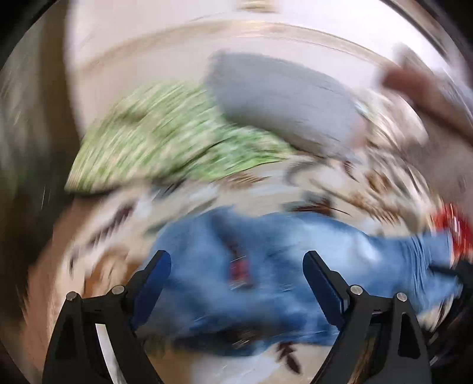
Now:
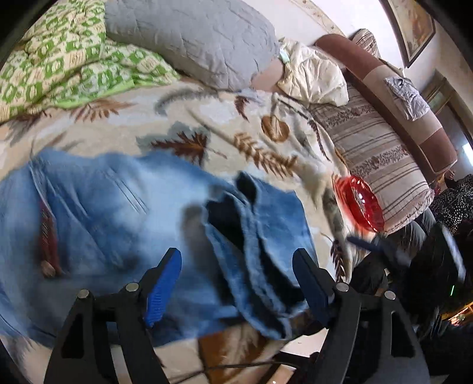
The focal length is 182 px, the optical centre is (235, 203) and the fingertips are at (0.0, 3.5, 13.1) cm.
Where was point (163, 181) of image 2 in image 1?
[318, 231]
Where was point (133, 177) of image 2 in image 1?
[298, 228]
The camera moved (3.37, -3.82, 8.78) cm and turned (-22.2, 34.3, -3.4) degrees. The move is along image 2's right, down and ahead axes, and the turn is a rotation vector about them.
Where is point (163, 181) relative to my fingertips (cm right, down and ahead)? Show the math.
In image 1: (318, 231)
Lens distortion: too large to triangulate
Estimated depth ~ 17.5 cm
Right of the camera ~ -7.4 cm
Down from the camera ~ -2.2 cm
From the fingertips = (right, down, depth) - fingertips = (-7.4, -2.2, 17.5) - (0.0, 3.5, 13.1) = (-7.4, -5.7, 4.4) cm
Between the fingers? no
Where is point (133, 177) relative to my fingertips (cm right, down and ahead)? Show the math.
In image 1: (298, 228)
Lens distortion: too large to triangulate
Estimated depth ~ 15.5 cm
Right of the camera ~ -9.9 cm
Down from the camera ~ -2.5 cm
From the fingertips = (right, down, depth) - fingertips = (-9.9, -2.5, 15.5) - (0.0, 3.5, 13.1) = (-9.9, -6.0, 2.4) cm
Between the fingers? no
